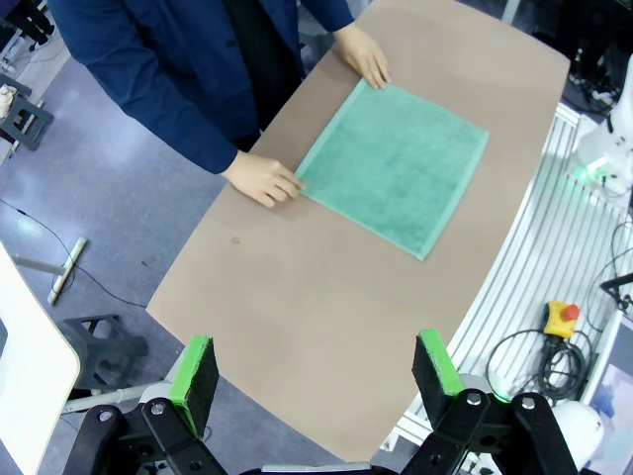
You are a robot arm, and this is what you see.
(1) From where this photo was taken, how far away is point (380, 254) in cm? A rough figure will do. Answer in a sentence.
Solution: I'd say 72 cm.
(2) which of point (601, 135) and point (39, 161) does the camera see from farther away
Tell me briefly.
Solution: Point (39, 161).
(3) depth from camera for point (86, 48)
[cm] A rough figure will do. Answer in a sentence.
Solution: It's roughly 42 cm from the lens.
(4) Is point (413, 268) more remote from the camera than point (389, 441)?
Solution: No.
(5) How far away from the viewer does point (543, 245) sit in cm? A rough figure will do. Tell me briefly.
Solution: Around 80 cm.
